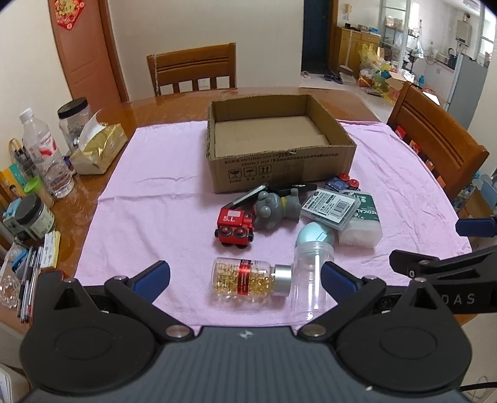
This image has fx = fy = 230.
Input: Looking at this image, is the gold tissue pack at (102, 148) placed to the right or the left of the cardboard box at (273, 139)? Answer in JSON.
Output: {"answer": "left"}
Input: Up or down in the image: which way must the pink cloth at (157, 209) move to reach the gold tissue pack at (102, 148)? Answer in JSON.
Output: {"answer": "up"}
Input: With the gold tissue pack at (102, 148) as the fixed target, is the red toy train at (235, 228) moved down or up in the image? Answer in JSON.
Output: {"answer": "up"}
